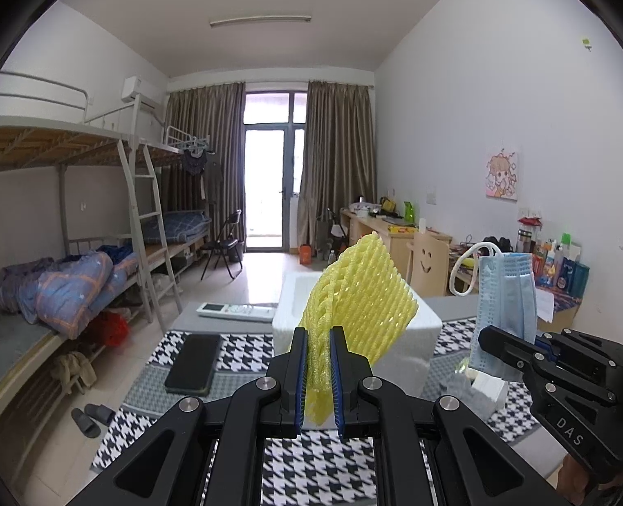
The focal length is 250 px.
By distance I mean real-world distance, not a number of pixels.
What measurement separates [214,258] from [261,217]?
3.311 feet

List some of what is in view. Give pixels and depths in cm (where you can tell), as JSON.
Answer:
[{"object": "white remote", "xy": [234, 311], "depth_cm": 55.0}, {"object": "white foam box", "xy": [413, 332], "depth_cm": 22.9}, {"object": "black phone", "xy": [193, 362], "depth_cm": 37.0}, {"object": "yellow foam net sleeve", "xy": [363, 303]}, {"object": "mask", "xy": [506, 303], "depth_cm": 12.3}]

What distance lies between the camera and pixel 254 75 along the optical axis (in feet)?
10.460

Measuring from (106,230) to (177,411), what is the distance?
3209mm

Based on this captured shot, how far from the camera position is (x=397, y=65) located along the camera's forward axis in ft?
8.167

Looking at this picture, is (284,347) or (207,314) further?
(207,314)

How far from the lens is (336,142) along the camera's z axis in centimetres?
351.0

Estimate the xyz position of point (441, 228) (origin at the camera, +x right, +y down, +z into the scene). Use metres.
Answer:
(1.120, -0.228, 1.973)

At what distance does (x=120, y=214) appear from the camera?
248.4 cm

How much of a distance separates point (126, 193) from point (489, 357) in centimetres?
366.0

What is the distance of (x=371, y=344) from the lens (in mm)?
141

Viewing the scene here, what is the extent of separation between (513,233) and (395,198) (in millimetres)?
1927

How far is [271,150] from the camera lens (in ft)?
12.004

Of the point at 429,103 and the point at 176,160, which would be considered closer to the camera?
the point at 429,103

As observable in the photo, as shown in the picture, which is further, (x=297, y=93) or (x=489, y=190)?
(x=297, y=93)

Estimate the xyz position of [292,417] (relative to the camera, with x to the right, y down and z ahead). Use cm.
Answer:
(-0.6, 4.9, 6.4)

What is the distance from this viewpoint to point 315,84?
3272 mm

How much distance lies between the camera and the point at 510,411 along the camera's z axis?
9.49 inches
